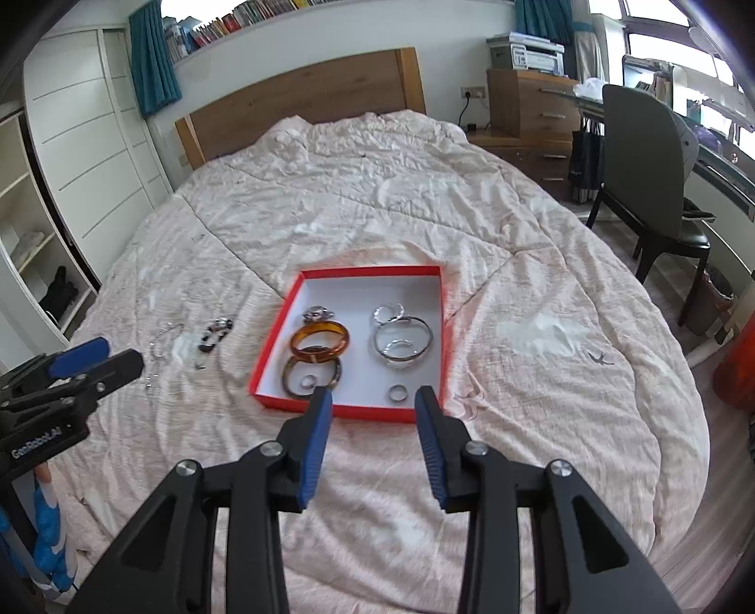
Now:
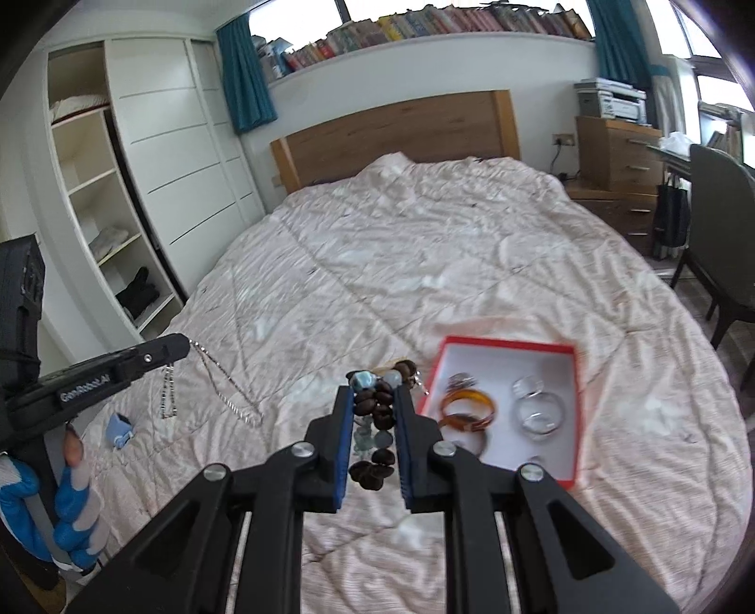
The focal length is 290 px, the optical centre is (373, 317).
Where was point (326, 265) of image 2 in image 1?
[213, 230]
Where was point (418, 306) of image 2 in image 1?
[287, 251]
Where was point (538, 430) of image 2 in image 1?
[400, 357]
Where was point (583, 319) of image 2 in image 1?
[459, 241]
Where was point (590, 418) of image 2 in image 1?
[462, 340]
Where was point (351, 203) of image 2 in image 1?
[247, 170]
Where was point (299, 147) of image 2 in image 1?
[203, 123]
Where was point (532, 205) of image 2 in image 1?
[425, 150]
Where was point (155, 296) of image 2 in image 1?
[74, 293]
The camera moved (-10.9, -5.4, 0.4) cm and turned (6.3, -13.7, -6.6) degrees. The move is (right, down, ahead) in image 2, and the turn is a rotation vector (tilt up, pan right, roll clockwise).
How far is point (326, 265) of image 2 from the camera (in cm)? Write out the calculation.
Same point in image 1: (213, 230)
Lens distortion: too large to triangulate
Depth by eye ≈ 81.8 cm
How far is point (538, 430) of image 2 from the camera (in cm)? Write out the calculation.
Same point in image 1: (400, 357)
Lens distortion: too large to triangulate
Depth by eye ≈ 30.4 cm
